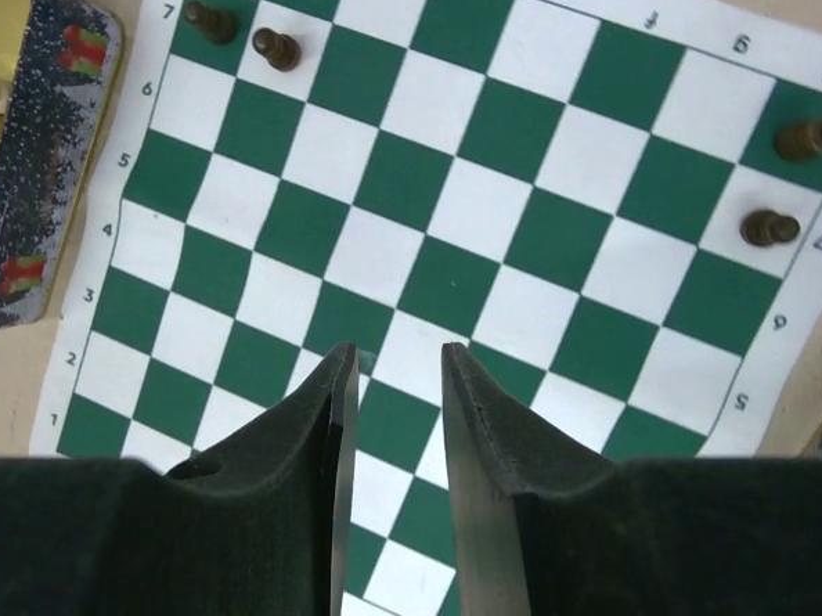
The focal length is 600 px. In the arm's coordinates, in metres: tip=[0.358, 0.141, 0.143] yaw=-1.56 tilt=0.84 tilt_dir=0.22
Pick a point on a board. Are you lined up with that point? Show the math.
Board: pixel (482, 186)
Where the gripper would land if it went straight down: (465, 304)
Offset right in the picture ~ 0.008 m
Offset up in the picture ~ 0.053 m
Picture right, in the arm's axes = (cos(yaw), sin(yaw)) = (cos(-1.56), sin(-1.56)) = (0.011, -1.000)
Picture up, in the arm's axes = (-sin(yaw), cos(yaw)) = (1.000, 0.011)
Move = offset right * picture right + offset up * picture up = 0.008 * (0.011, -1.000) + 0.053 * (1.000, 0.011) = (0.053, -0.007) m
Target = tip + move = (0.358, 0.141) + (0.053, -0.007) = (0.411, 0.134) m
Length of the move = sqrt(0.053**2 + (-0.007)**2) = 0.053 m
Lined up (within 0.02 m)? 0.053 >= 0.02, so no
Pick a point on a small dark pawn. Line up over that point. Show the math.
Small dark pawn: pixel (274, 44)
Where the gripper would land if it went straight down: (465, 304)
Offset right in the picture ~ -0.078 m
Offset up in the picture ~ 0.112 m
Picture right, in the arm's axes = (cos(yaw), sin(yaw)) = (cos(-1.56), sin(-1.56)) = (0.011, -1.000)
Picture up, in the arm's axes = (-sin(yaw), cos(yaw)) = (1.000, 0.011)
Move = offset right * picture right + offset up * picture up = -0.078 * (0.011, -1.000) + 0.112 * (1.000, 0.011) = (0.111, 0.079) m
Target = tip + move = (0.358, 0.141) + (0.111, 0.079) = (0.469, 0.220) m
Length of the move = sqrt(0.111**2 + 0.079**2) = 0.136 m
Lined up already (within 0.02 m)? 0.136 >= 0.02, so no
